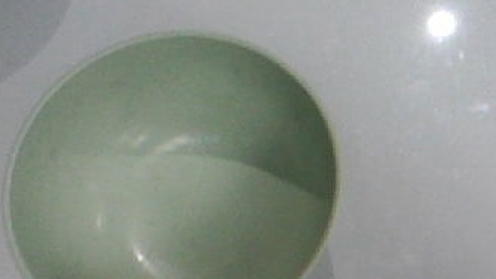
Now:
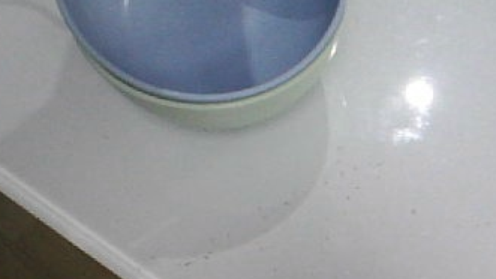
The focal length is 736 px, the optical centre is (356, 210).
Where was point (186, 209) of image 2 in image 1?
out of view
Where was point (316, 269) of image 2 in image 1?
out of view
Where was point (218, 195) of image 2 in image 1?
out of view
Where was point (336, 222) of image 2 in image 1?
out of view
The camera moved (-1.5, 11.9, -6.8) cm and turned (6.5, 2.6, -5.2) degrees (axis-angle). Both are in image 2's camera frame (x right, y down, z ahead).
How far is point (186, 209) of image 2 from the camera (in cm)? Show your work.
In image 1: out of view, so can't triangulate
Depth ≈ 37.5 cm
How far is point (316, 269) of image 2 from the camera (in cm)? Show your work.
In image 1: out of view, so can't triangulate
Depth ≈ 36.5 cm
